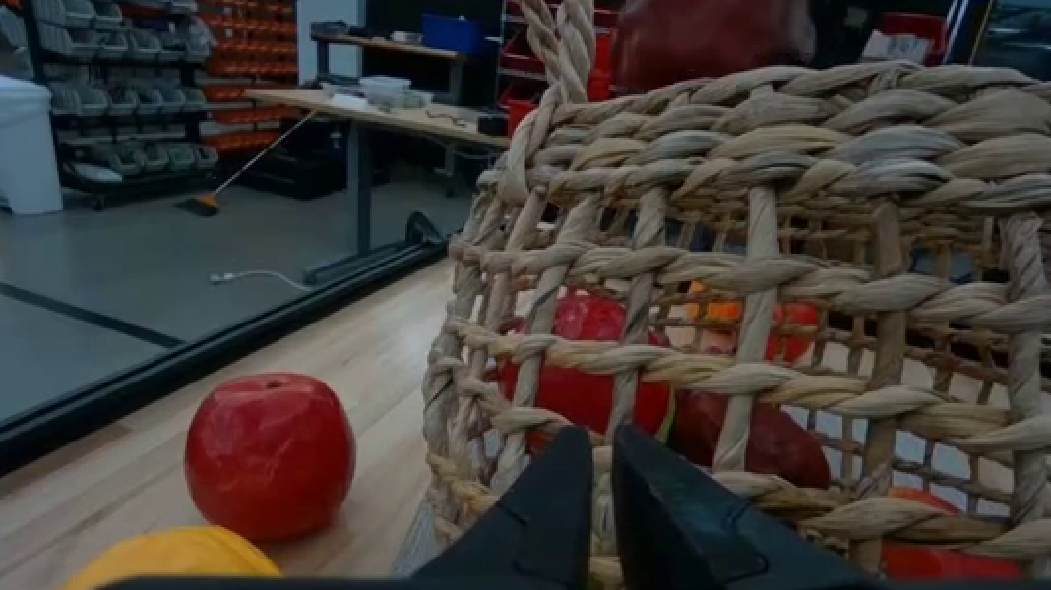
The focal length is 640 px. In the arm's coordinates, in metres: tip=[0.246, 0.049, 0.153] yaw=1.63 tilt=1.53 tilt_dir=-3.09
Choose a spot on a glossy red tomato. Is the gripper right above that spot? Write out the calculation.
Glossy red tomato: pixel (268, 451)
Where the gripper would land: below the image
Gap right in the image ≈ -0.127 m
Gap up in the image ≈ 0.162 m
Image right, in the arm's axes = (cos(yaw), sin(yaw)) = (cos(1.63), sin(1.63)) = (-0.059, 0.998)
Image up, in the arm's axes = (-sin(yaw), cos(yaw)) = (-0.998, -0.059)
Move = gap right * image right + gap up * image up = -0.127 * (-0.059, 0.998) + 0.162 * (-0.998, -0.059) = (-0.154, -0.136) m
New position = tip + move = (0.246, 0.049) + (-0.154, -0.136) = (0.092, -0.087) m
Length of the move = sqrt((-0.154)^2 + (-0.136)^2) = 0.205 m
Lined up (within 0.02 m)? 0.205 >= 0.02, so no
